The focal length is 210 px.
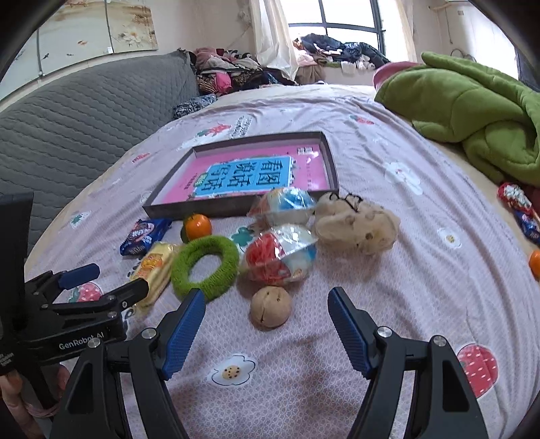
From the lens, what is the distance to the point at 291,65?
1.738m

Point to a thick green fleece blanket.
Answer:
[473, 108]

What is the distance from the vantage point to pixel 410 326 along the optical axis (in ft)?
0.421

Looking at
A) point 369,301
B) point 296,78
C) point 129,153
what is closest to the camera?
point 369,301

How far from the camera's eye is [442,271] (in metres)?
0.151

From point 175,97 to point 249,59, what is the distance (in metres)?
1.048

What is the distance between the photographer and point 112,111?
0.650 m

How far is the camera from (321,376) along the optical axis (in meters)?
0.122

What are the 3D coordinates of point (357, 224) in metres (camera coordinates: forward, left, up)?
(0.152, -0.070, 0.009)

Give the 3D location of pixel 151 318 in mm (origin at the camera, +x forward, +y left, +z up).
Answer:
(171, 116, -82)

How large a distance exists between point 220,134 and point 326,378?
0.603 meters

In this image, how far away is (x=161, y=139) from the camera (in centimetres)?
66.0

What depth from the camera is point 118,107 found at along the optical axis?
68.2 centimetres

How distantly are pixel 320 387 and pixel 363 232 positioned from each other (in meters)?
0.123

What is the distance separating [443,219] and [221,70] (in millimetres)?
2019

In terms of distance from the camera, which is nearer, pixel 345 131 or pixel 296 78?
pixel 345 131

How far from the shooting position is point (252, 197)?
25.3cm
